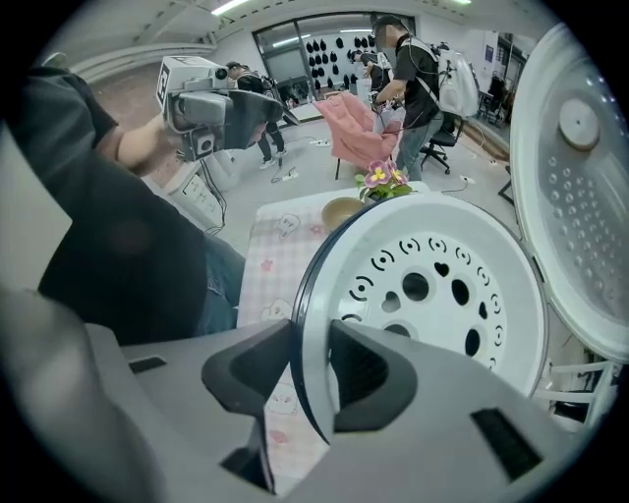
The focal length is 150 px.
1. What's the depth to point <295, 268>?
[a] 25 cm [b] 17 cm [c] 57 cm [d] 38 cm
d
2. What's the depth to point <233, 237>?
[a] 167 cm [b] 266 cm
a
3. What's the depth to point <307, 202>?
[a] 70 cm [b] 49 cm
b
4. What's the depth to point <350, 140>?
[a] 119 cm [b] 172 cm [c] 250 cm
a
5. What's the depth to point <292, 131>?
[a] 146 cm [b] 287 cm
b
6. What's the depth to point <334, 190>?
[a] 164 cm [b] 91 cm
a
7. Please tell me the depth of point <225, 193> as seen from the camera.
[a] 220 cm [b] 87 cm [c] 138 cm
a
